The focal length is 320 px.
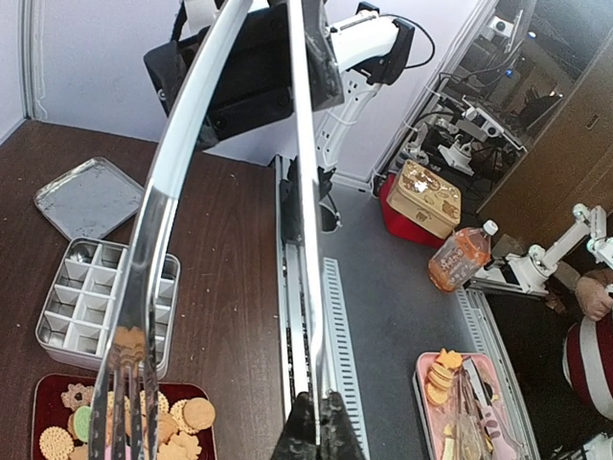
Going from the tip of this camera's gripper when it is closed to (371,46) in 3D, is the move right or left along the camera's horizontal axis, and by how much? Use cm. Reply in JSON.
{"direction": "right", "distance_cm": 7.3}

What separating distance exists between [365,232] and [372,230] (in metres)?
0.027

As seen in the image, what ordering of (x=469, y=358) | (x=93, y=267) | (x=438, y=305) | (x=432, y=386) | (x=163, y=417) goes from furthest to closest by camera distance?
(x=438, y=305) → (x=469, y=358) → (x=432, y=386) → (x=93, y=267) → (x=163, y=417)

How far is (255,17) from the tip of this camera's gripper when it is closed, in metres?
0.182

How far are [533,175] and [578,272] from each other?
0.954 m

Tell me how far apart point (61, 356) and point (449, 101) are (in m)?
0.941

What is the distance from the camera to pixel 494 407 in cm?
49.7

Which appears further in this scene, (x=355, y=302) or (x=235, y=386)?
(x=355, y=302)

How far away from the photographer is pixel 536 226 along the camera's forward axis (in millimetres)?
2210

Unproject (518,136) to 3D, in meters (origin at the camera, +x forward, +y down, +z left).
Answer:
(0.598, -0.231, -0.454)

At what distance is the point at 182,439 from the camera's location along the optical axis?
322 mm

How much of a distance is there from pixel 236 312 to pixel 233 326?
0.026 metres

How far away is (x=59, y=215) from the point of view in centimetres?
46.4

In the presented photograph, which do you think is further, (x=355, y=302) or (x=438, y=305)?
(x=438, y=305)

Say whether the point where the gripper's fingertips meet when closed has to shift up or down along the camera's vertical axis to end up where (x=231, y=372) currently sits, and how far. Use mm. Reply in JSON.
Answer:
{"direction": "down", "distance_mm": 138}

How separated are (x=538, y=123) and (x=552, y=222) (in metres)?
1.046

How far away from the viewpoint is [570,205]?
191.1 cm

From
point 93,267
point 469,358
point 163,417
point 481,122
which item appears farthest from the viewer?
point 481,122

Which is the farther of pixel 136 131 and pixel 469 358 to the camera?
pixel 136 131

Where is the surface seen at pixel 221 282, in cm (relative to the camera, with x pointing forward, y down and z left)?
(52.8, 7.1, 15.8)

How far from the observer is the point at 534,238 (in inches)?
87.32

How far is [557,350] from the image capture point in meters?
0.765

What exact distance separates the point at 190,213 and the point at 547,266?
1023 mm

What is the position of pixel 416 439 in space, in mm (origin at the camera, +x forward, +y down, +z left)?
(454, 334, -170)

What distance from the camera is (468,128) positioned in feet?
2.589

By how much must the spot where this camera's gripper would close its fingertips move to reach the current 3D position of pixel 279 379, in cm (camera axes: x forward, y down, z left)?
(36.2, 15.6, 5.5)

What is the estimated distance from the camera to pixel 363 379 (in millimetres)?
502
